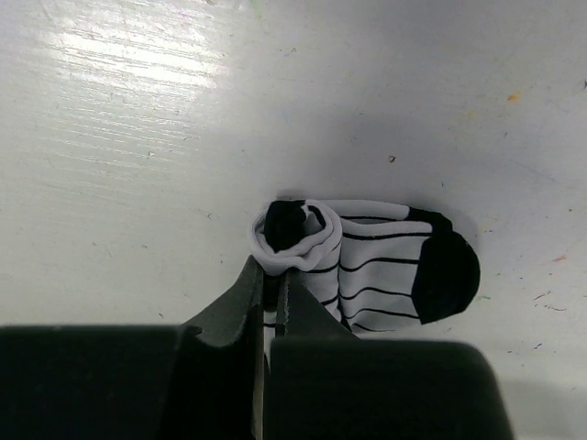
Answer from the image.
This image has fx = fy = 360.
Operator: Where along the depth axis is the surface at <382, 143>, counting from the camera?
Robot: 12.8 cm
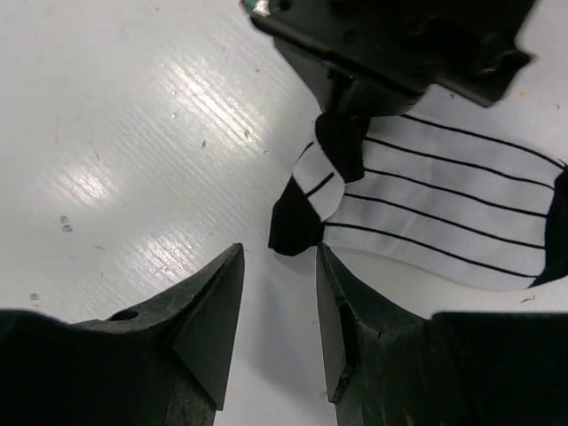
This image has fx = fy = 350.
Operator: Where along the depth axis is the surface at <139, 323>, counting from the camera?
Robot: 6.9 cm
